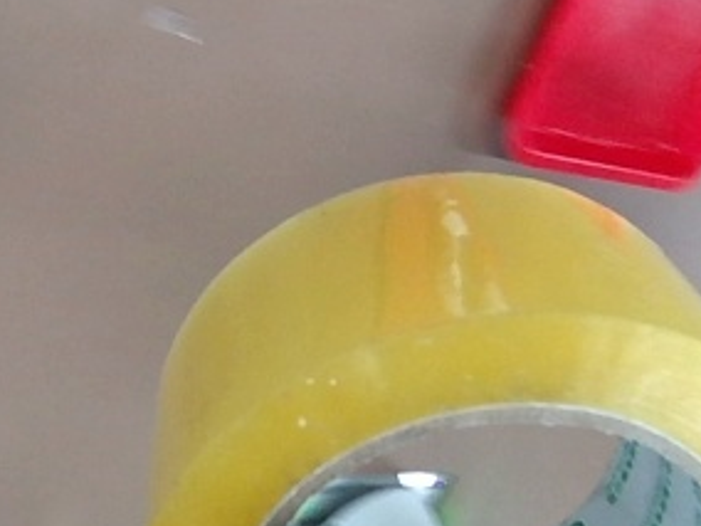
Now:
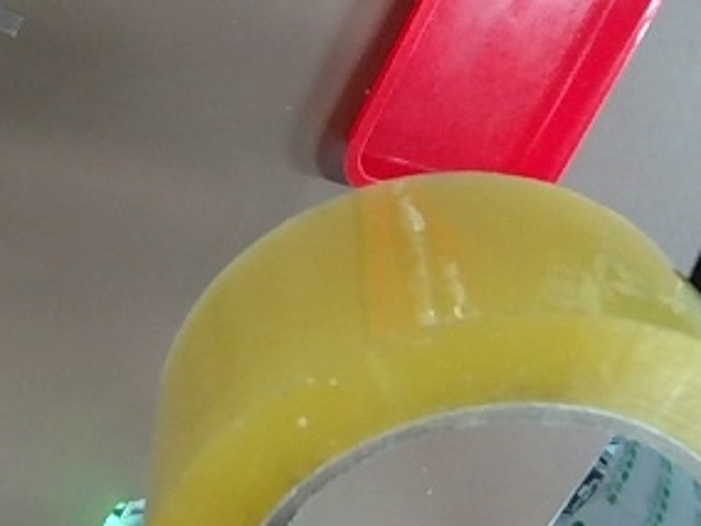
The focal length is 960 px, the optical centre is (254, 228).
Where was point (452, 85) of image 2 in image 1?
[614, 52]
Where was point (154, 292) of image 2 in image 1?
hidden
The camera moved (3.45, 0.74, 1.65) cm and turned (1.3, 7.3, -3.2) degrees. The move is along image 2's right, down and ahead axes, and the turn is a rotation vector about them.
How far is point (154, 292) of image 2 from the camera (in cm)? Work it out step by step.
Match in image 1: hidden, so can't triangulate
Estimated depth ≈ 74.2 cm
